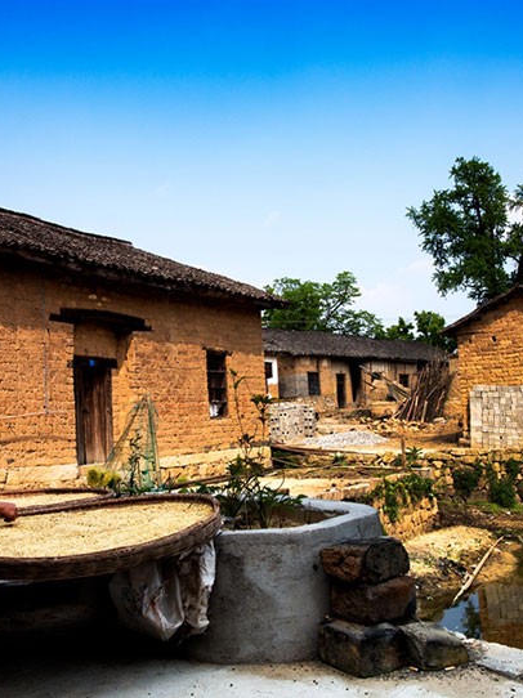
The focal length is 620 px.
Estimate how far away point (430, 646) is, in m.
2.94
